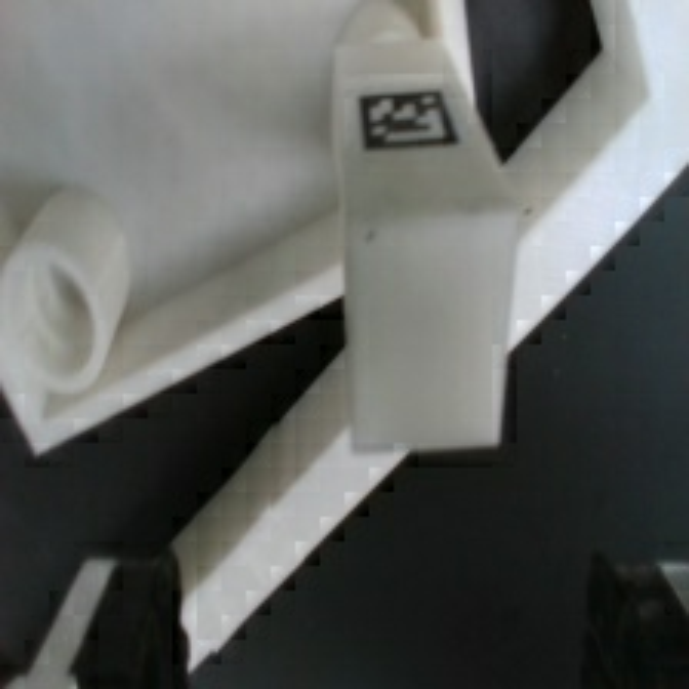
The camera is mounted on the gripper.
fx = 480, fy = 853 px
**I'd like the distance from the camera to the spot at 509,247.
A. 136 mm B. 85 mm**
B

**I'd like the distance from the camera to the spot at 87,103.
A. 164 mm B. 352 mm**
A

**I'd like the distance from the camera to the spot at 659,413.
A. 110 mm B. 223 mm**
B

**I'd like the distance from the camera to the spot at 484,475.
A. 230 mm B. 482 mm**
A

